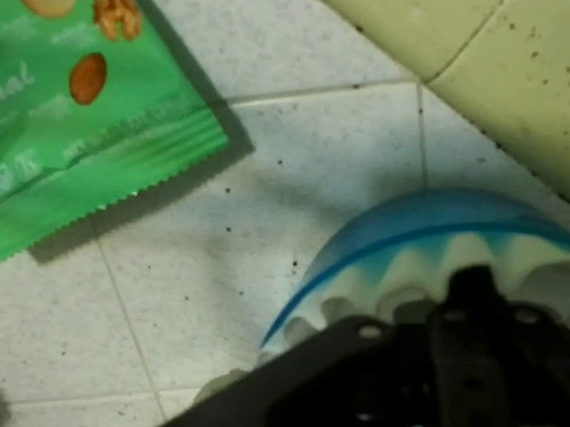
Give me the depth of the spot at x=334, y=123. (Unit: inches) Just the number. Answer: 7.1
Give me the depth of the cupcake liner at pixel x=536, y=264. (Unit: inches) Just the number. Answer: 5.4
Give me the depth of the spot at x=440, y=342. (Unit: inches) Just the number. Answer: 4.5
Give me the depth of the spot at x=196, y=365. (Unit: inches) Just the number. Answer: 9.1
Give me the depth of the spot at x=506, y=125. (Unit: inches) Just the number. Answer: 6.8
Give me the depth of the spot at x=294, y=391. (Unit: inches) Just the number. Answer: 4.0
